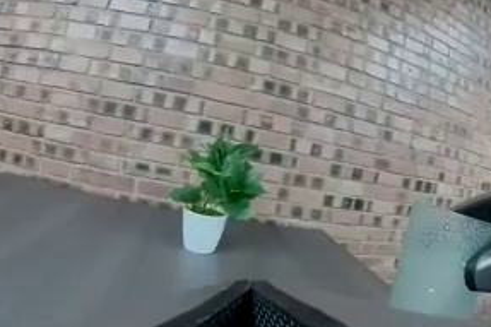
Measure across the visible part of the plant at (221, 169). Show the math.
Actual span ≈ 17.2 cm
Edges: (211, 215), (228, 141)
Span in the image = √((228 − 211)² + (215 − 141)²) = 76 px
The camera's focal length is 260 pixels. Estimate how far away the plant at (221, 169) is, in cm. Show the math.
Distance from the camera = focal length × actual span ÷ span in the image = 260 × 17.2 ÷ 76 = 58.8 cm
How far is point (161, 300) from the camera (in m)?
0.362
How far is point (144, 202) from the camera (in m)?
0.821
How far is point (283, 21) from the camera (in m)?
0.879
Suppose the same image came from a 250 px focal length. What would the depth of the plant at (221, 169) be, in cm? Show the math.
Distance from the camera = focal length × actual span ÷ span in the image = 250 × 17.2 ÷ 76 = 56.6 cm
